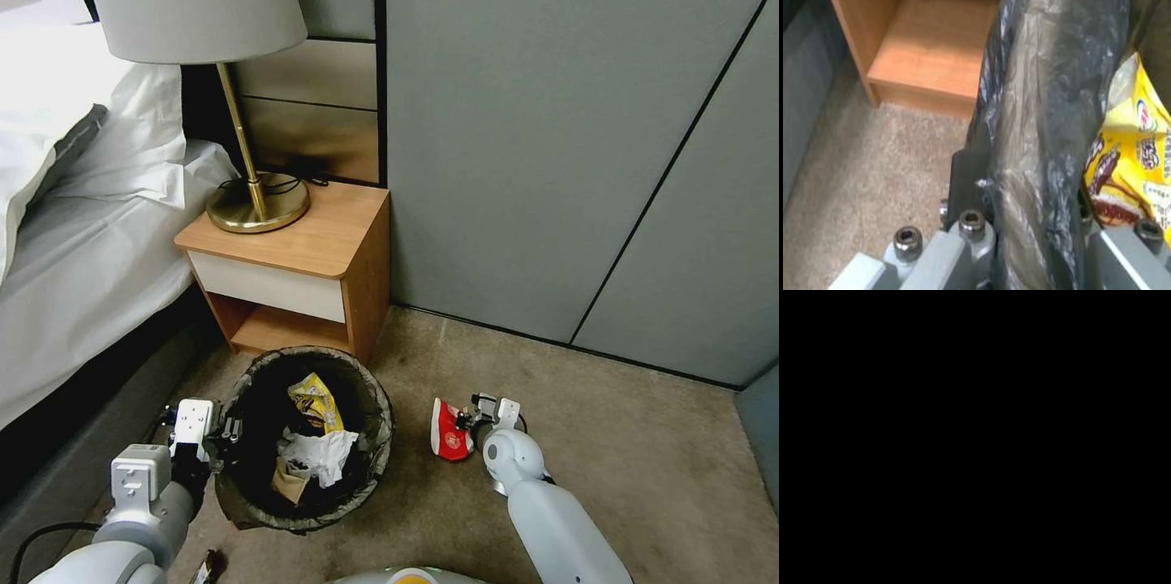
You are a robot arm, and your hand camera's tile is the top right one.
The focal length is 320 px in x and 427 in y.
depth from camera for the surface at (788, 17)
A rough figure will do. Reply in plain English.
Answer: I'd say 472 millimetres.
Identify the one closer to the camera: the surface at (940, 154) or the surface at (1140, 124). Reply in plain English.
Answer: The surface at (1140, 124), it seems.
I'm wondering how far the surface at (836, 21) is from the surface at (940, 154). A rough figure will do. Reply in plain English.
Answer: approx 300 millimetres
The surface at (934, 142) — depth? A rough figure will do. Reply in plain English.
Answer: 585 millimetres from the camera.
